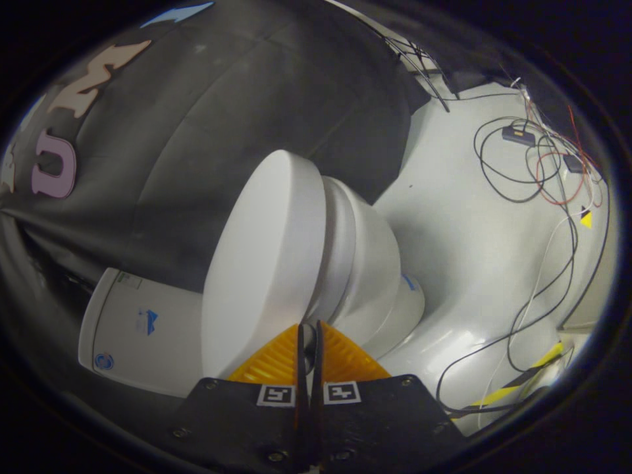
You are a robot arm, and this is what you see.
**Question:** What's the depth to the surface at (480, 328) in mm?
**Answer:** Roughly 264 millimetres from the viewpoint.

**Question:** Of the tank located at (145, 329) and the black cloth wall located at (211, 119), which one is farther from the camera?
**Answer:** Probably the black cloth wall.

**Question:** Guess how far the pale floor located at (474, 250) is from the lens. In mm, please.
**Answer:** The depth is 354 millimetres.

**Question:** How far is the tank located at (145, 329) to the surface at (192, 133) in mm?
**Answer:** It comes to 568 millimetres.

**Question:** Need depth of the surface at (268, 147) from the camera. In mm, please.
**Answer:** It's 546 millimetres away.

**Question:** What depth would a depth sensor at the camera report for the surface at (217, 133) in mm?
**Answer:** The camera is 474 millimetres from the surface at (217, 133).

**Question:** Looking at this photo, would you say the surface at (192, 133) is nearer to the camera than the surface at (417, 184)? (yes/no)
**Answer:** Yes

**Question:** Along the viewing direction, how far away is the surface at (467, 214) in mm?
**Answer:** Looks like 401 millimetres.

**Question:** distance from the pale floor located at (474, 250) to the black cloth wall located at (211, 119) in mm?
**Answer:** Just about 716 millimetres.

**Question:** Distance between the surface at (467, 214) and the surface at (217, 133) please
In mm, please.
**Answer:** It comes to 663 millimetres.

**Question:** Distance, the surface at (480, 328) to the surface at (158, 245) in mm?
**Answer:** Straight line: 949 millimetres.

